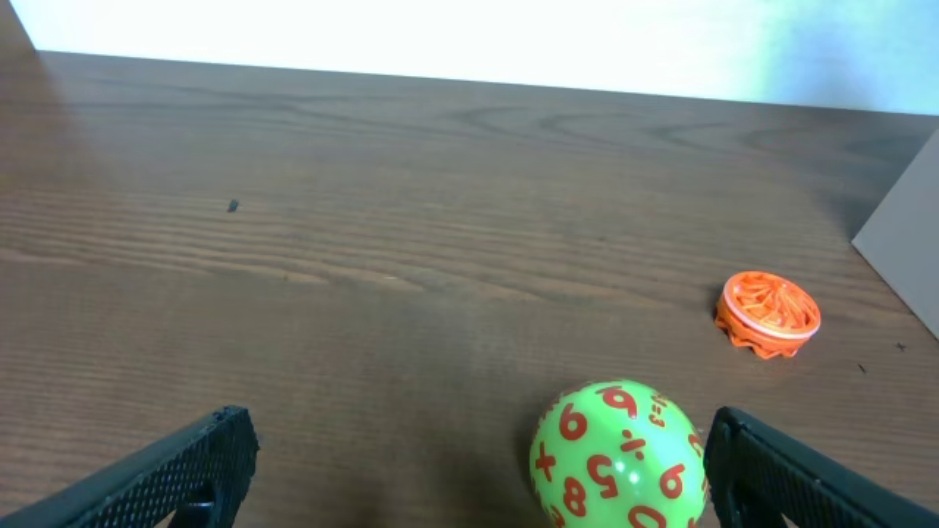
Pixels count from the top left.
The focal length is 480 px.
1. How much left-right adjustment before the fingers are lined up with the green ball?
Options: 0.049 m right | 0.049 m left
0.049 m right
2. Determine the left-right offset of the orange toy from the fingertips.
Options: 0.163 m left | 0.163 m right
0.163 m right
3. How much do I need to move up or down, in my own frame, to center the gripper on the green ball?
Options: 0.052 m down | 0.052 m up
0.052 m down
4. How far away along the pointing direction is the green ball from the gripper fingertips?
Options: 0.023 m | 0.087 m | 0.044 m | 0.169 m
0.044 m
